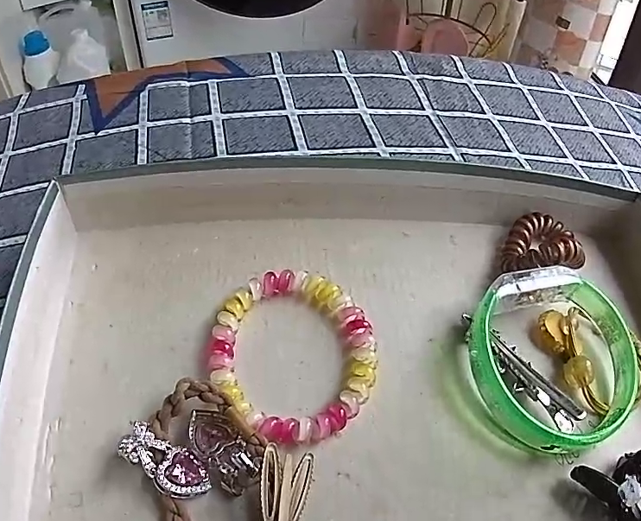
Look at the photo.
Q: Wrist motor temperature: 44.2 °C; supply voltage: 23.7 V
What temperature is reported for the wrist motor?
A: The reported wrist motor temperature is 44.2 °C.
Q: depth of the surface at (x=391, y=252)
I need it in mm.
A: Approximately 237 millimetres.
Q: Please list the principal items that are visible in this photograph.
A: Visible are a shallow tray, a beaded bracelet, a green ring-shaped band, a brown coil, a braided band with jewelled hearts, several metallic clips and a checked cloth.
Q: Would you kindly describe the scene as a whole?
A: A shallow, pale tray holding assorted hair accessories and jewellery rests on a grey cloth with a white grid pattern. The contents include a colourful beaded bracelet, a translucent green band and ornaments set with stones. Part of a white appliance and some bottles can be seen in the background.
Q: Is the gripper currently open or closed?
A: This cannot be determined, as no gripper fingers are clearly visible in the photograph.
